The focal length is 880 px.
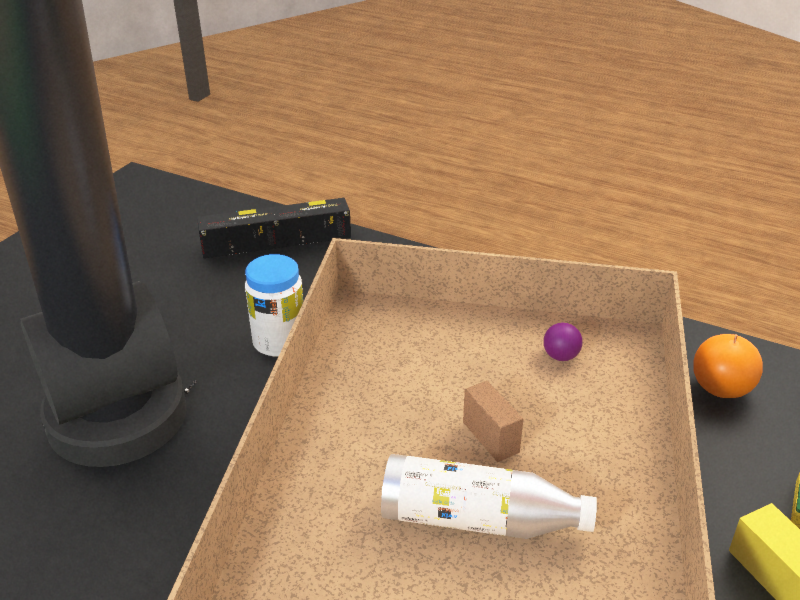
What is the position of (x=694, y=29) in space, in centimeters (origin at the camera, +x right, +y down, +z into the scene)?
(139.2, -127.9, 414.5)

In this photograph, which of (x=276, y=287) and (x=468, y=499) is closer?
(x=468, y=499)

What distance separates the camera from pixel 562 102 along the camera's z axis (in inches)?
137.45

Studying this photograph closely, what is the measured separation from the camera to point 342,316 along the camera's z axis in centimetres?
104.4

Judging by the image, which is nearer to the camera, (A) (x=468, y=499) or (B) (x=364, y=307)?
(A) (x=468, y=499)

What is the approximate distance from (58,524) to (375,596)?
302 mm

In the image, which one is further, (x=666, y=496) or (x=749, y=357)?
(x=749, y=357)

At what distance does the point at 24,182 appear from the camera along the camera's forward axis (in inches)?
25.98

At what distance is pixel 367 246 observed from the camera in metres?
1.042

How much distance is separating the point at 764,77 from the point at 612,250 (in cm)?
158.3

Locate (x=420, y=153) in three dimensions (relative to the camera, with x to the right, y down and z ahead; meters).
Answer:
(0.074, -0.526, 3.147)

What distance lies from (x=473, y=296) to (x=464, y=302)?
0.015m

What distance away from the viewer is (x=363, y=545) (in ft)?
2.553

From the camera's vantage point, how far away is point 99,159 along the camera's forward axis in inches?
26.68

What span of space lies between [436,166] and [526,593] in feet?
7.994

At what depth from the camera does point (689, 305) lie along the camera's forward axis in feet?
7.921

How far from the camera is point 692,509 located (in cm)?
74.3
